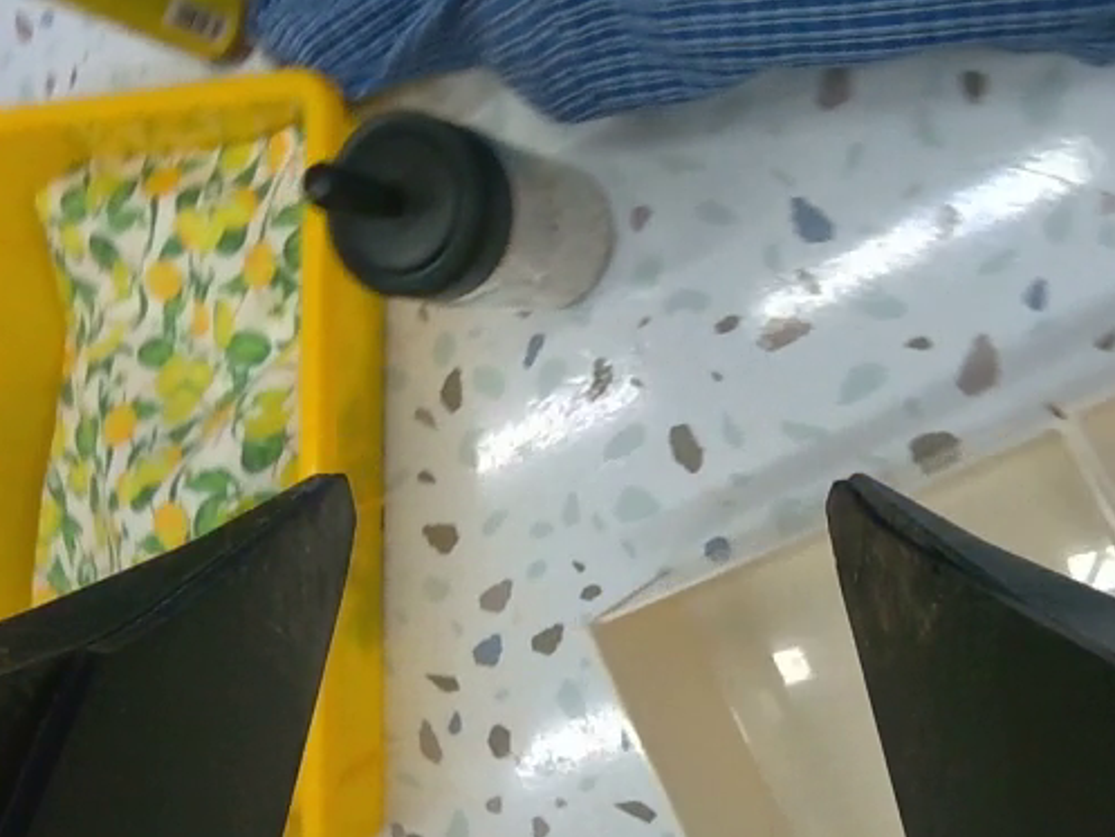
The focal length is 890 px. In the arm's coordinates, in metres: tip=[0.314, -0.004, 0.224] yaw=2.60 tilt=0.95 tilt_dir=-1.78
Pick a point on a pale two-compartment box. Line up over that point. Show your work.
Pale two-compartment box: pixel (757, 728)
Going straight down, the gripper lands at: (818, 426)
Error right in the picture: about -0.024 m
Error up in the picture: about -0.123 m
Picture right, in the arm's axes = (cos(yaw), sin(yaw)) = (cos(2.60), sin(2.60)) = (-0.857, 0.516)
Picture up, in the arm's axes = (-sin(yaw), cos(yaw)) = (-0.516, -0.857)
Move = error right * picture right + error up * picture up = -0.024 * (-0.857, 0.516) + (-0.123) * (-0.516, -0.857) = (0.084, 0.093) m
Goal = tip + move = (0.314, -0.004) + (0.084, 0.093) = (0.398, 0.089) m
Length of the move = sqrt(0.084^2 + 0.093^2) = 0.125 m
Lined up before moving (within 0.02 m)? 0.125 >= 0.02, so no
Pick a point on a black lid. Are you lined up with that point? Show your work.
Black lid: pixel (476, 232)
Going straight down, the gripper lands at: (818, 426)
Error right in the picture: about -0.087 m
Error up in the picture: about 0.065 m
Picture right, in the arm's axes = (cos(yaw), sin(yaw)) = (cos(2.60), sin(2.60)) = (-0.857, 0.516)
Picture up, in the arm's axes = (-sin(yaw), cos(yaw)) = (-0.516, -0.857)
Move = error right * picture right + error up * picture up = -0.087 * (-0.857, 0.516) + 0.065 * (-0.516, -0.857) = (0.041, -0.101) m
Goal = tip + move = (0.314, -0.004) + (0.041, -0.101) = (0.355, -0.105) m
Length of the move = sqrt(0.041^2 + (-0.101)^2) = 0.109 m
Lined up (within 0.02 m)? 0.109 >= 0.02, so no
